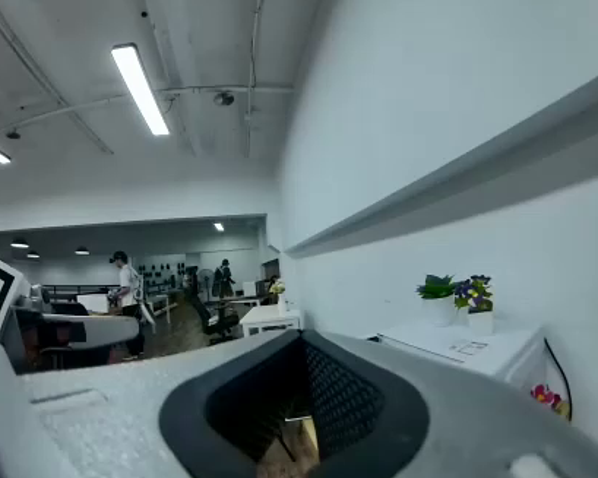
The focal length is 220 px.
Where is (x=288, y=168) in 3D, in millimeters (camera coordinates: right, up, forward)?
(-123, 820, 2506)

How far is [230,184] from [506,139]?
3408 millimetres

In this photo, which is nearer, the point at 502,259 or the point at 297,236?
the point at 502,259

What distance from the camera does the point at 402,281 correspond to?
3.281 feet

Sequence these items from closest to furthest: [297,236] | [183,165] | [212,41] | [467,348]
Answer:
[467,348] < [212,41] < [297,236] < [183,165]

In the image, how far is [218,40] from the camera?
4.672 ft

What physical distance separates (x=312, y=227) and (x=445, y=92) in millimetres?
1413

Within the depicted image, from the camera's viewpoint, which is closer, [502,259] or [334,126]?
[502,259]

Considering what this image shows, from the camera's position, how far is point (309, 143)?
1.685 metres

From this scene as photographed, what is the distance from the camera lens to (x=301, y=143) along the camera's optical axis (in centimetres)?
190.3

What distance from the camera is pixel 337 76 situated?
3.546 ft

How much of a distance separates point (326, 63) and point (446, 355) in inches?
63.04

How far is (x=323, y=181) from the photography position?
148.1 centimetres

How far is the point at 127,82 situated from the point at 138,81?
9.2 cm

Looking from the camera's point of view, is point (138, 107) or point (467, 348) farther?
point (138, 107)

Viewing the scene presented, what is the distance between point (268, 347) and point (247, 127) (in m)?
2.896

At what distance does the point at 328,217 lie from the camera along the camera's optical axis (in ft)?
4.784

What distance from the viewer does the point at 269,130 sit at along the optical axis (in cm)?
274.4

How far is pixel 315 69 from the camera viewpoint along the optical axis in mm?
1369

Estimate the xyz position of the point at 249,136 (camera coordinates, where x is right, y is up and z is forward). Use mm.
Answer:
(-681, 1378, 2785)

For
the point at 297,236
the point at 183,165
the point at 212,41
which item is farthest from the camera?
the point at 183,165

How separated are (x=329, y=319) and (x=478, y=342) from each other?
1.729m

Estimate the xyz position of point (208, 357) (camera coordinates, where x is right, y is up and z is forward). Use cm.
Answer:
(-3.5, -4.5, 7.7)
